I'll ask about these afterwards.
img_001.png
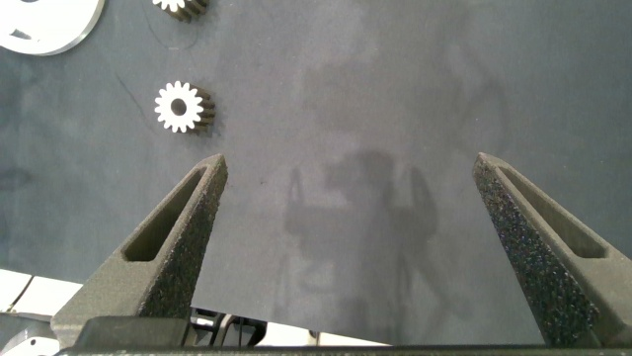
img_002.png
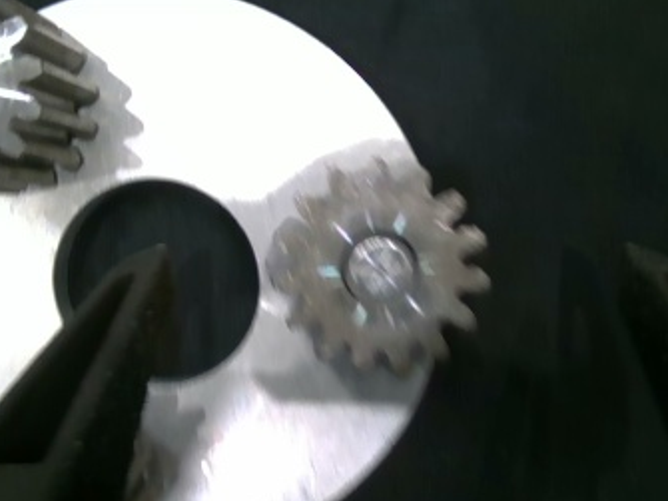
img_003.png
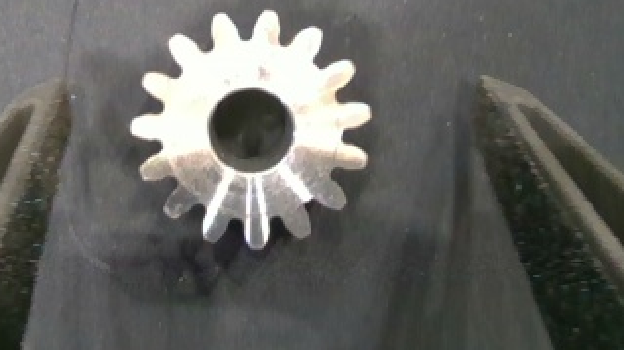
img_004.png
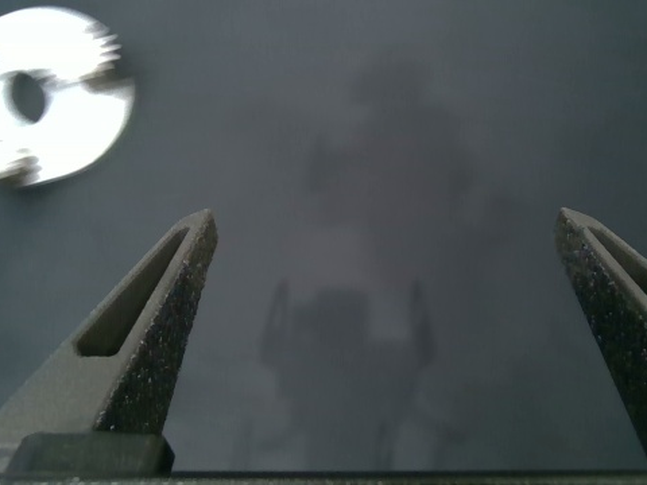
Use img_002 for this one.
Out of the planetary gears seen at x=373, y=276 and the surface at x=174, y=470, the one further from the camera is the surface at x=174, y=470.
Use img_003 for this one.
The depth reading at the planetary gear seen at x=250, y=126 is 132 mm.
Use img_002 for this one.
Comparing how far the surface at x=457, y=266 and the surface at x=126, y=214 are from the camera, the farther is the surface at x=126, y=214.
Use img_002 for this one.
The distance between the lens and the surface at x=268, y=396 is 157 mm.
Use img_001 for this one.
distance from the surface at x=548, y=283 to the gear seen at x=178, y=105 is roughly 273 mm
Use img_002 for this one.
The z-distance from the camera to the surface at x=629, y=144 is 157 mm.
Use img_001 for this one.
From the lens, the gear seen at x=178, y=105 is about 269 mm away.
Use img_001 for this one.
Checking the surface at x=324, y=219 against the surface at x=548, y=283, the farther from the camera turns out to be the surface at x=324, y=219.
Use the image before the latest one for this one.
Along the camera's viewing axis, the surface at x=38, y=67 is 129 mm out.
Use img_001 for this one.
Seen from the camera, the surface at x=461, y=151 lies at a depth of 266 mm.
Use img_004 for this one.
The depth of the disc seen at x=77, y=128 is 351 mm.
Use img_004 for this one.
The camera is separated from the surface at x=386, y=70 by 358 mm.
